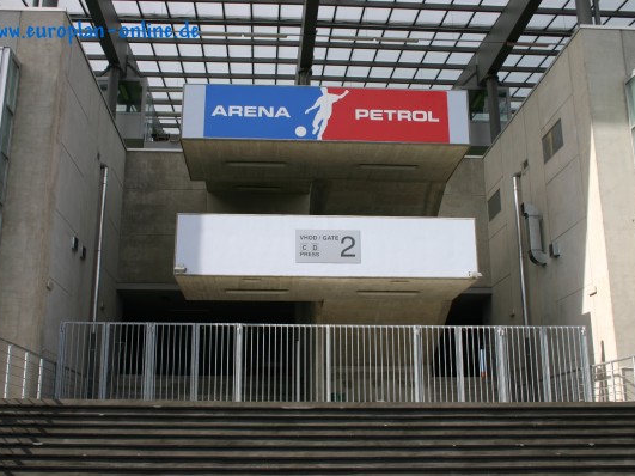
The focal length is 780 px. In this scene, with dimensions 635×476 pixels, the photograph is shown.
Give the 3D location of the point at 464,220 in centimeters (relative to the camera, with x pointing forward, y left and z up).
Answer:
(1930, -363, 43)

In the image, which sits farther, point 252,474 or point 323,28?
point 323,28

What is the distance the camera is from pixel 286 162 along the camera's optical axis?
21223mm

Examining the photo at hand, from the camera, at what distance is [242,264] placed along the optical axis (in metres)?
18.6

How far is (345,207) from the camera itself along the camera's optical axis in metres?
23.9

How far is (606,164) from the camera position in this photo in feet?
60.0

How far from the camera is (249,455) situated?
12.0 m

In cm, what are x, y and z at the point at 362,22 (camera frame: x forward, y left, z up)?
(3094, -180, 856)

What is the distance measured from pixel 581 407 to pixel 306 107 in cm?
1014

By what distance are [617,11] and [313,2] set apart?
11800 millimetres

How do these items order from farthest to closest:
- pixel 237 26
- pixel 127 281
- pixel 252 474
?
pixel 237 26, pixel 127 281, pixel 252 474

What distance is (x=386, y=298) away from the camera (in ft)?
68.9

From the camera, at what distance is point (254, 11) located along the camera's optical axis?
30.0m

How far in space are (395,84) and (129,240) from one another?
53.0 ft

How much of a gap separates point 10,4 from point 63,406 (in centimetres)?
2019

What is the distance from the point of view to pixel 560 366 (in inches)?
715

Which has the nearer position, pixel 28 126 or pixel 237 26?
pixel 28 126

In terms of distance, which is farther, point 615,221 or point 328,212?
point 328,212

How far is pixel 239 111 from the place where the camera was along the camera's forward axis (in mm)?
19859

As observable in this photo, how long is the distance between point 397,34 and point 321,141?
13.6 meters

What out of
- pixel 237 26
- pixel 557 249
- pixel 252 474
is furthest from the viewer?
pixel 237 26

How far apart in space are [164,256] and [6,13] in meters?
9.86

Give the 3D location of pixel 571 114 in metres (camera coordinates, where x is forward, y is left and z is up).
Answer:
(19.69, -6.37, 3.11)
